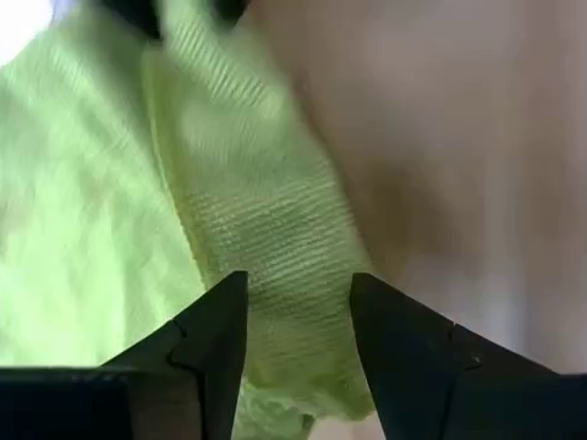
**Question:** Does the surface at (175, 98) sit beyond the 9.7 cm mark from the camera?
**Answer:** Yes.

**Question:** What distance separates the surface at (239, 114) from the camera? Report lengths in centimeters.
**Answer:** 12.3

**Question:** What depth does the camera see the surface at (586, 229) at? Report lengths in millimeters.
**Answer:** 107

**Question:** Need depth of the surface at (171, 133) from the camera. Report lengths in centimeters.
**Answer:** 13.0

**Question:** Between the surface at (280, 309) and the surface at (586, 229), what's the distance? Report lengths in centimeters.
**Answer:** 8.4

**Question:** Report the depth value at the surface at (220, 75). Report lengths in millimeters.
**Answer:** 123

